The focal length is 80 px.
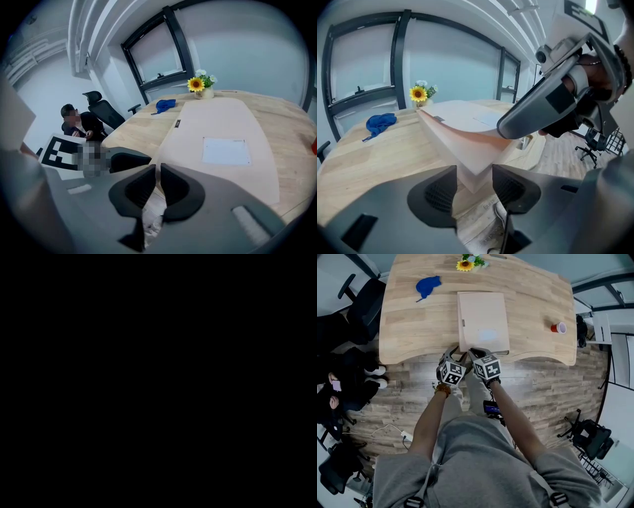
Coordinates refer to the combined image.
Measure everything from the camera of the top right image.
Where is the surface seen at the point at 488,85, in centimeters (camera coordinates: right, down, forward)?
(23.7, -77.0, 143.7)

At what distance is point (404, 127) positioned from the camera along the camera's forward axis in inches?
10.47

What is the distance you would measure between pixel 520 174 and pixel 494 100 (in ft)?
3.438

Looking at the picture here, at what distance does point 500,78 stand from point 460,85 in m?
0.890

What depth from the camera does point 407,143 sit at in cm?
19.4

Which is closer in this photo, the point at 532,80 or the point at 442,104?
the point at 442,104

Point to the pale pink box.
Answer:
(462, 131)

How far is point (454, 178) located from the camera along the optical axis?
8.7cm

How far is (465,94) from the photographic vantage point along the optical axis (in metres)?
1.208

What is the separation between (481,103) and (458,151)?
0.682 metres

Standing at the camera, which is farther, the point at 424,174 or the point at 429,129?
the point at 429,129

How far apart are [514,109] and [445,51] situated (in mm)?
1220

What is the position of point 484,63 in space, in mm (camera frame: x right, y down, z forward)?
(159, -1087, 1192)

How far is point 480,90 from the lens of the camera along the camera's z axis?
1.375 meters

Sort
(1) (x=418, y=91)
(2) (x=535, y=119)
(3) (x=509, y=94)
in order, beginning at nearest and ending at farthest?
(2) (x=535, y=119), (1) (x=418, y=91), (3) (x=509, y=94)

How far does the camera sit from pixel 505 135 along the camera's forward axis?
0.279 ft

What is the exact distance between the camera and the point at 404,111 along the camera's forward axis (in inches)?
17.23

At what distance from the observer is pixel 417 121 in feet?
1.051
